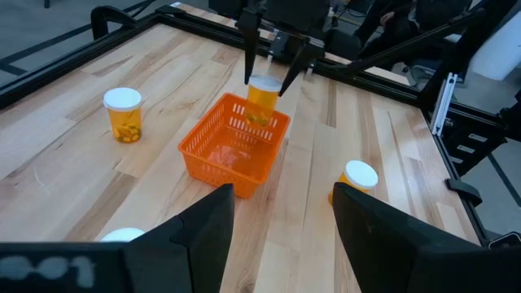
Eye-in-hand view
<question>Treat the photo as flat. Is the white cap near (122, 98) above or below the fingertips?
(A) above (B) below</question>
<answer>A</answer>
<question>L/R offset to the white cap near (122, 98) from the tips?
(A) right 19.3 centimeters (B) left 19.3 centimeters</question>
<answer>B</answer>
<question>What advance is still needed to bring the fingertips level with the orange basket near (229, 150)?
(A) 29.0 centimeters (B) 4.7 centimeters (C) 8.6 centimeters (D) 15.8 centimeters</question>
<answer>A</answer>
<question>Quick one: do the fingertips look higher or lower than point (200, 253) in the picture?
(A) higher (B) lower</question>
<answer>A</answer>
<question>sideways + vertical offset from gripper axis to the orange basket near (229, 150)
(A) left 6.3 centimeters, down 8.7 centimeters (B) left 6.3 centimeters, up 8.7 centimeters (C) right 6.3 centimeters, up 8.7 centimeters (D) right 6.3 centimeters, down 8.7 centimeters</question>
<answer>A</answer>
